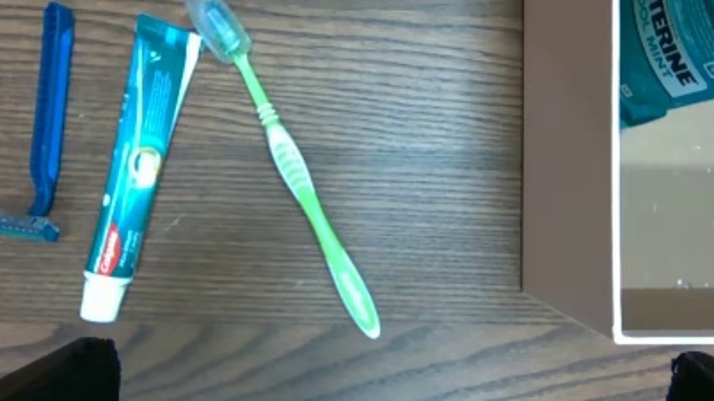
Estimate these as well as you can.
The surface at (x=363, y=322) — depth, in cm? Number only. 29.1
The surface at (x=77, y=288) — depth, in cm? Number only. 29.1
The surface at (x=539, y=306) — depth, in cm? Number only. 30.3
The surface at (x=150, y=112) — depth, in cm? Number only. 27.4
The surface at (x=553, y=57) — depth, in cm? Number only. 25.2
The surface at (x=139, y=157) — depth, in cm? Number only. 27.2
